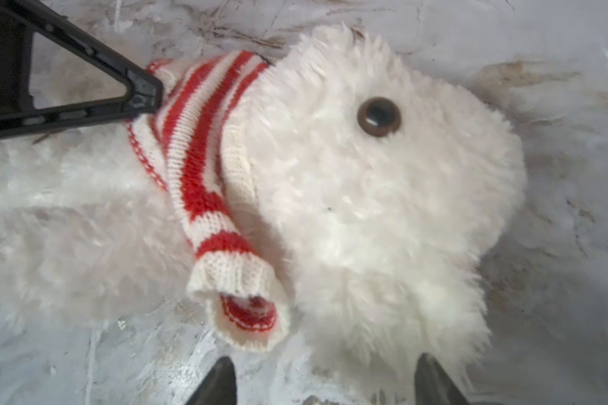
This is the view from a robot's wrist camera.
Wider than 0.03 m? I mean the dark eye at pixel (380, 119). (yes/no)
No.
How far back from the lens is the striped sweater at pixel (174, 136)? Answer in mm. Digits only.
147
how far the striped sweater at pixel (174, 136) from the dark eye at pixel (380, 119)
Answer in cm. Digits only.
8.5
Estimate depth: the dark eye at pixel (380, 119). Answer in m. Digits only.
0.127
